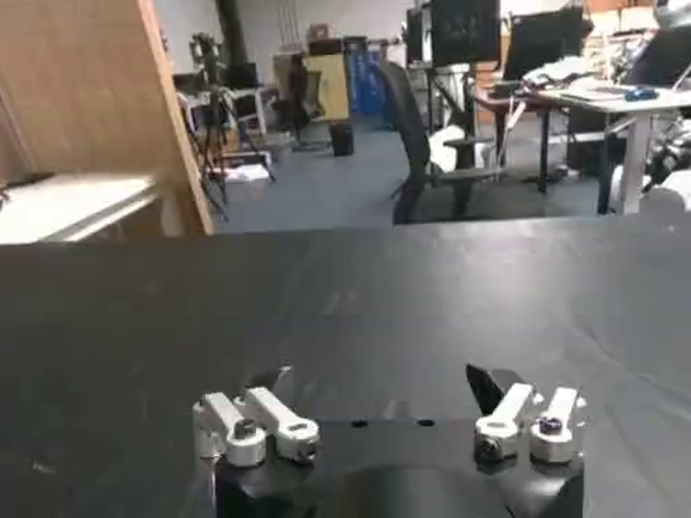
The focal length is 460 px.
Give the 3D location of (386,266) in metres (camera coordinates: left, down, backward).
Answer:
(-0.045, 0.009, -0.505)

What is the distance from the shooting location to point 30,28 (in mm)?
1379

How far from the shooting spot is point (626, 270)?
43.1 centimetres

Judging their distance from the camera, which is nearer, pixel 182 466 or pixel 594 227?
pixel 182 466

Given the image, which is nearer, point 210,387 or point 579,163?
point 210,387

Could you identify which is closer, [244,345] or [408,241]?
[244,345]

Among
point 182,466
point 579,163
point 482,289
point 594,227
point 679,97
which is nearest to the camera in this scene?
point 182,466

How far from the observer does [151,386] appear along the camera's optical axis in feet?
1.175

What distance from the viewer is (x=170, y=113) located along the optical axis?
1.108m

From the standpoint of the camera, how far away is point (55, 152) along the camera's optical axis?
1.527m

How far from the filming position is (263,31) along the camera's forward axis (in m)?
6.572

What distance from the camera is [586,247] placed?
48.8 cm

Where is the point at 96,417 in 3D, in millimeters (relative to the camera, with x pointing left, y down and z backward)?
(179, 114, -331)

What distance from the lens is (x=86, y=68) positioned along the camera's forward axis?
1.425 meters

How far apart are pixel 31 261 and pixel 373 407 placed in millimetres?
610

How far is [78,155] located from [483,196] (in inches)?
55.19

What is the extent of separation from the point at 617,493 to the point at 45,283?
2.087ft

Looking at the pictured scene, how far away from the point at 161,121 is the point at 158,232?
1.241 feet

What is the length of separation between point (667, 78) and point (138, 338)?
1775mm

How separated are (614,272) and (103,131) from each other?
5.088 ft

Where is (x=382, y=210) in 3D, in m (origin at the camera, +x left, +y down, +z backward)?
(-0.272, -0.357, -3.393)

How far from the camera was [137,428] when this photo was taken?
1.036ft

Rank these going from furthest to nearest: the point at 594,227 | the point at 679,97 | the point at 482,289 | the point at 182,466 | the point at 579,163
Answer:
the point at 579,163, the point at 679,97, the point at 594,227, the point at 482,289, the point at 182,466
